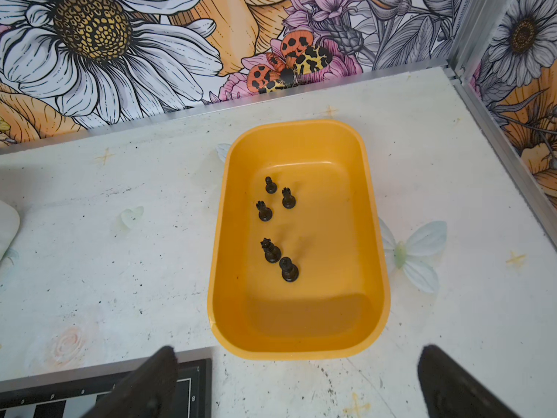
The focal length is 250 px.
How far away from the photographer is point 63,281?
344 mm

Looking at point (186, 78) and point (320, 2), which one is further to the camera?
point (186, 78)

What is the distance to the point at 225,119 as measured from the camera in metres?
0.433

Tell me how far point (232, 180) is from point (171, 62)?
9.87 inches

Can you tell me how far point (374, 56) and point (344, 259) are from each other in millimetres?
357

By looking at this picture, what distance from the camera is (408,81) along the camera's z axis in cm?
40.4

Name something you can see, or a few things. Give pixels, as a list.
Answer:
- yellow tub [287, 343]

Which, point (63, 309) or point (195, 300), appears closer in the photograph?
point (195, 300)

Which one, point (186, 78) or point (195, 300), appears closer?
point (195, 300)

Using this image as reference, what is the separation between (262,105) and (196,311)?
1.040ft

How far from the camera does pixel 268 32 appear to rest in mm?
393

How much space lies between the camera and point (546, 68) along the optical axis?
0.305m

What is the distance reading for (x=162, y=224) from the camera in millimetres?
358

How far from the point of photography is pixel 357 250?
11.27 inches

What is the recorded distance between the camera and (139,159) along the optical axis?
42.4 cm

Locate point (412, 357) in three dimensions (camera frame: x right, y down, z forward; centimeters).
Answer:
(13.5, 13.9, 23.3)

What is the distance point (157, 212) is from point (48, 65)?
0.890 ft

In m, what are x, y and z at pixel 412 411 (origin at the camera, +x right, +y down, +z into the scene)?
(0.125, 0.176, 0.215)
